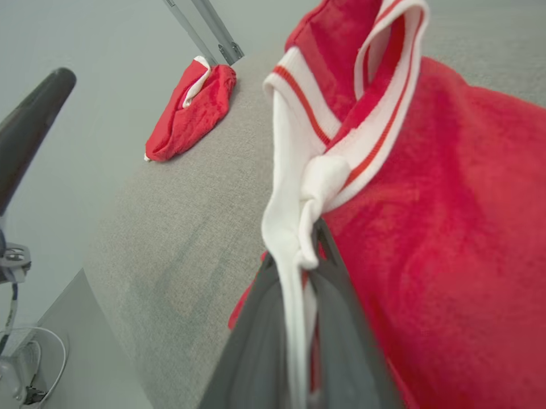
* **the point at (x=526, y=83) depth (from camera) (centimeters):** 19.9
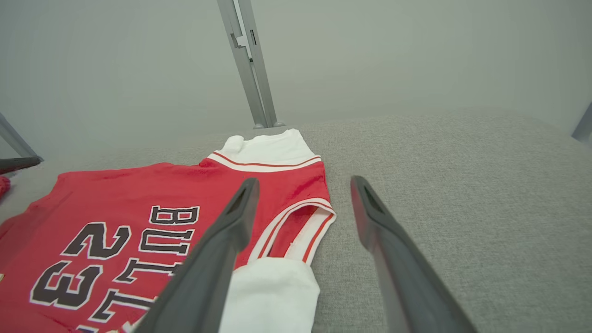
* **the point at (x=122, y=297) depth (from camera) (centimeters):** 19.0
